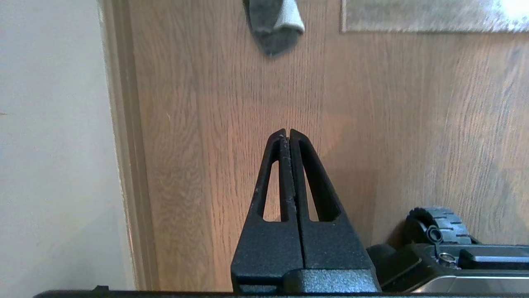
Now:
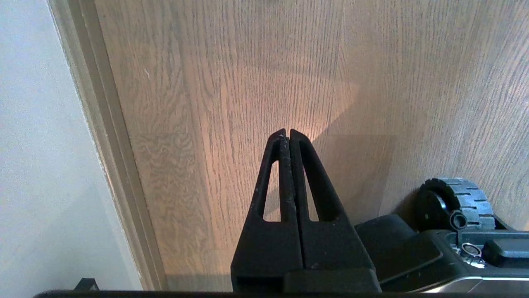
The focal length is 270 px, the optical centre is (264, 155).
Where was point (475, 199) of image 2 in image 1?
[451, 222]
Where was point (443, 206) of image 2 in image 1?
[424, 230]
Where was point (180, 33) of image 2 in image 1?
[198, 86]
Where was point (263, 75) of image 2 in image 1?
[263, 118]
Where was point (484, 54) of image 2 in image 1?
[438, 102]
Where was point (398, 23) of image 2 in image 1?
[368, 79]
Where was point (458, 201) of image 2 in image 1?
[436, 224]
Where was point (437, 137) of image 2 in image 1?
[414, 171]
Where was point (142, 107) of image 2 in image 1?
[161, 144]
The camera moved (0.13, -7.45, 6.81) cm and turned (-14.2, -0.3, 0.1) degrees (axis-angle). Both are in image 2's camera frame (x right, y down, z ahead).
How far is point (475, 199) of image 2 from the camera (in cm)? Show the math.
In image 1: (451, 222)
Lens distortion: small
Without the rotation = (451, 222) rotated by (14.2, 0.3, -0.1) degrees = (448, 154)
Shift in y = 154 - 199 = -45 px
Pixels from centre = 154 - 155 = -1 px
Depth = (focal length * move down - pixels from centre * move ahead) / shift = (270 * (-7.45) - (-1) * 6.81) / (-45) = (-2011.5 - (-6.81)) / (-45) = -2004.69 / (-45) = 44.5 cm
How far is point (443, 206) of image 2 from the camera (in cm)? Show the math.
In image 1: (424, 230)
Lens distortion: small
Without the rotation = (424, 230) rotated by (14.2, 0.3, -0.1) degrees = (420, 161)
Shift in y = 161 - 206 = -45 px
Pixels from centre = 161 - 155 = 6 px
Depth = (focal length * move down - pixels from centre * move ahead) / shift = (270 * (-7.45) - 6 * 6.81) / (-45) = (-2011.5 - 40.86) / (-45) = -2052.36 / (-45) = 45.6 cm
